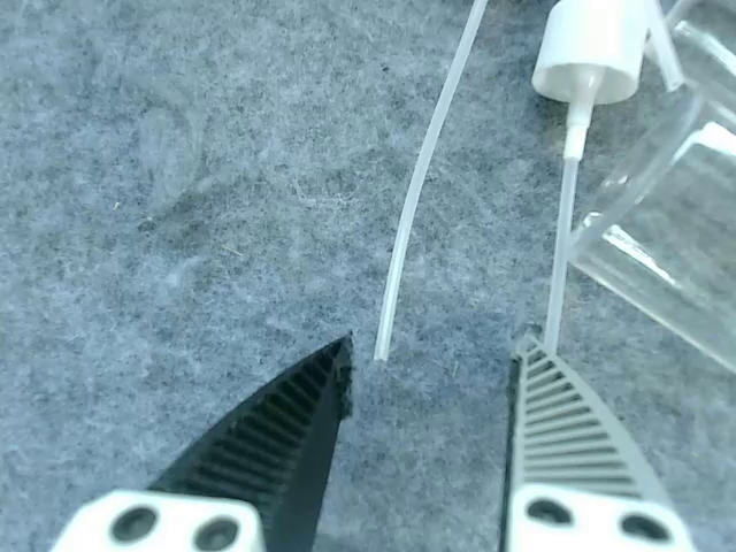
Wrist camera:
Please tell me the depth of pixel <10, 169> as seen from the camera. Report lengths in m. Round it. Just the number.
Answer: 0.17
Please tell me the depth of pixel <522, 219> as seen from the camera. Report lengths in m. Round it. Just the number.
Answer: 0.16
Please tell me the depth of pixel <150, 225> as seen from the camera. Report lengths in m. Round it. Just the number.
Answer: 0.17
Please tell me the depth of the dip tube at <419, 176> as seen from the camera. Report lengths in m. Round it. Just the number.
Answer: 0.16
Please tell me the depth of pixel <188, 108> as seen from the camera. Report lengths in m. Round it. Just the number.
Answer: 0.17
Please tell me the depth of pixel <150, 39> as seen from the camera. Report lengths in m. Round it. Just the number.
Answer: 0.17
